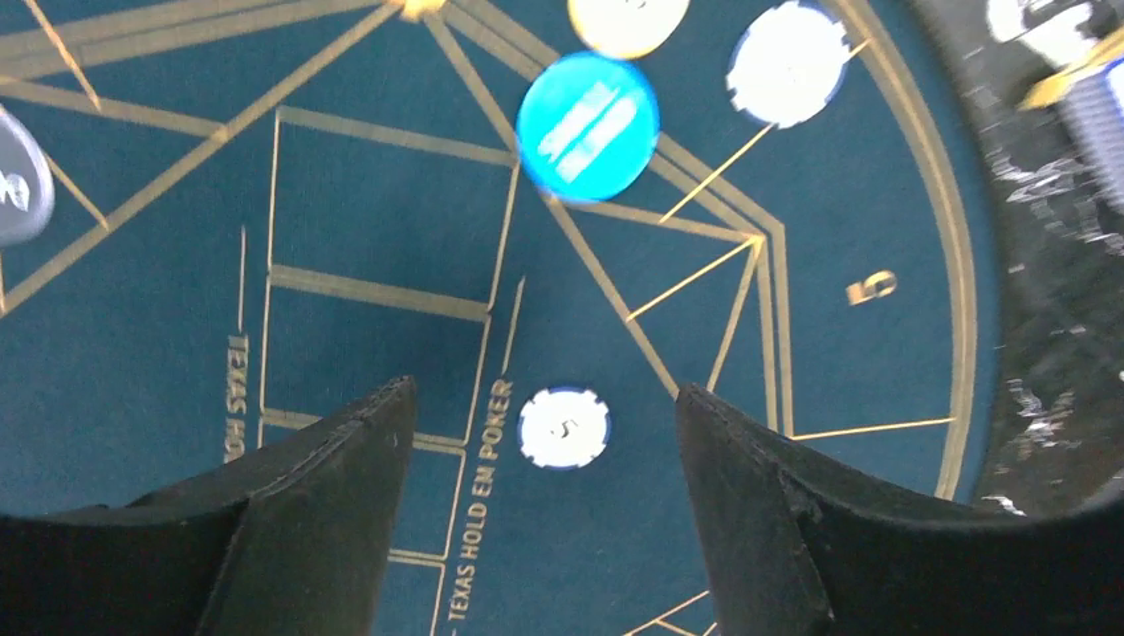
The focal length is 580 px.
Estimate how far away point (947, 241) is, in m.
0.230
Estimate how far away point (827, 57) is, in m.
0.206
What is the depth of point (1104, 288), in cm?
24.4
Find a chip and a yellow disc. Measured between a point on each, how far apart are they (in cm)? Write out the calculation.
Chip: at (563, 416), depth ~ 24.8 cm
Yellow disc: at (622, 27), depth ~ 19.9 cm
Offset in the image plane ~ 14.5 cm
Depth offset = 24.8 - 19.9 = 4.9 cm
Straight-line distance = sqrt(offset in the image plane**2 + depth offset**2) = sqrt(14.5**2 + 4.9**2) = 15.3 cm
